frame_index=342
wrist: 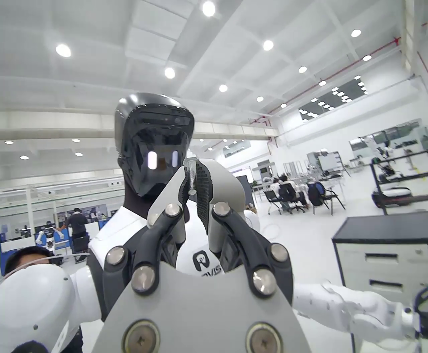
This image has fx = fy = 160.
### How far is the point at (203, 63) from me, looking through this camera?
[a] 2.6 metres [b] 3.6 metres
[b] 3.6 metres

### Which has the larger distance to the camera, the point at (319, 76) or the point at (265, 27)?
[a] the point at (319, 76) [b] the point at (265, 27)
[a] the point at (319, 76)

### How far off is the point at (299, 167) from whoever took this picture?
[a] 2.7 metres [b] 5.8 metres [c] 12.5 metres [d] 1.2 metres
[b] 5.8 metres

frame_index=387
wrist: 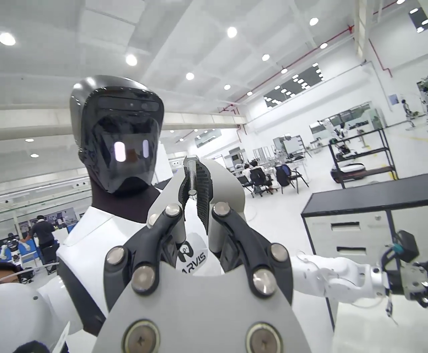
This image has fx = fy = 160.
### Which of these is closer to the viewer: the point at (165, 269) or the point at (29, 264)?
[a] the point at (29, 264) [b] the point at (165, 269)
[b] the point at (165, 269)

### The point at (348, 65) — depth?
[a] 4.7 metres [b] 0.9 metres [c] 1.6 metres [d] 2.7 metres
[a] 4.7 metres

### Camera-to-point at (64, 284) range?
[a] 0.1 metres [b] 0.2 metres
[b] 0.2 metres

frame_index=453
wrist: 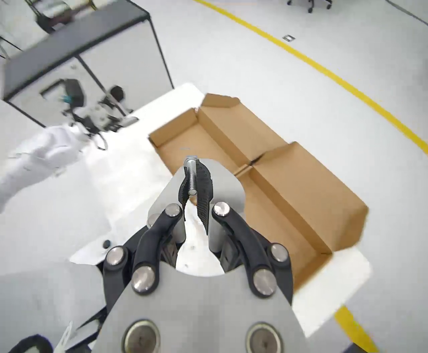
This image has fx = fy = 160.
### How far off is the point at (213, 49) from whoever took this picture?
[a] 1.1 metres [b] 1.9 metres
[b] 1.9 metres

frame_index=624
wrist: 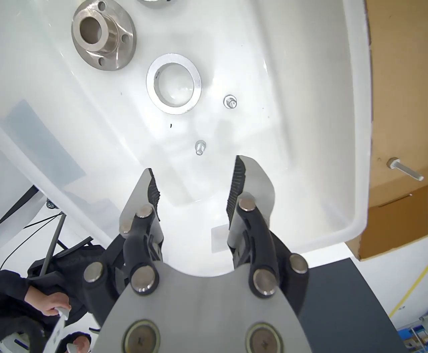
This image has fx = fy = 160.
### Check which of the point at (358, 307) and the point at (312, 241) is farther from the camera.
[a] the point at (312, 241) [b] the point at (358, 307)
[b] the point at (358, 307)

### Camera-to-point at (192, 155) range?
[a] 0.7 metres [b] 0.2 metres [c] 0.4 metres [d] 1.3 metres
[b] 0.2 metres

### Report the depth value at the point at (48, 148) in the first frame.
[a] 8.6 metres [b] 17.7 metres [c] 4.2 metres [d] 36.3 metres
[c] 4.2 metres

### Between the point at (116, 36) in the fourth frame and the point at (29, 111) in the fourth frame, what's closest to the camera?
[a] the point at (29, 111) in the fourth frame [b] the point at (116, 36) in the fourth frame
[b] the point at (116, 36) in the fourth frame

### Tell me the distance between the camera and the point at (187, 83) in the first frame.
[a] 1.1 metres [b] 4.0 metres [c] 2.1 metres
[b] 4.0 metres

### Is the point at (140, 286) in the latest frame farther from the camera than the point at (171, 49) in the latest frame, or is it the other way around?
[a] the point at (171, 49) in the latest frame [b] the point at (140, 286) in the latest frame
[a] the point at (171, 49) in the latest frame

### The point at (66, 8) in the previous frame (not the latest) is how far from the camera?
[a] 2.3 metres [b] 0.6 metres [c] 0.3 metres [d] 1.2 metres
[a] 2.3 metres

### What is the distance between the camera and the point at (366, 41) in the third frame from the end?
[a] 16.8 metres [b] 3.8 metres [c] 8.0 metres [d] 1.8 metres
[b] 3.8 metres

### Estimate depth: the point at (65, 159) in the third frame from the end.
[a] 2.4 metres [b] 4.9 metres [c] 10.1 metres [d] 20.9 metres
[b] 4.9 metres

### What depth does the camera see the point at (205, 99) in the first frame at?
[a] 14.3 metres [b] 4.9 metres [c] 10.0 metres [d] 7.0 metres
[b] 4.9 metres

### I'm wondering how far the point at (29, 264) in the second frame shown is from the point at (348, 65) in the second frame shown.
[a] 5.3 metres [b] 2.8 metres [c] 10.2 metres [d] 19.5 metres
[c] 10.2 metres

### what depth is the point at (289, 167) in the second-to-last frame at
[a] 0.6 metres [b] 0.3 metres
[a] 0.6 metres

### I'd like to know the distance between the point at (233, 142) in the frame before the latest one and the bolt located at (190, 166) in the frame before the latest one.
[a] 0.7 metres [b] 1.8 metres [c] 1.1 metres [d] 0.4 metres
[d] 0.4 metres

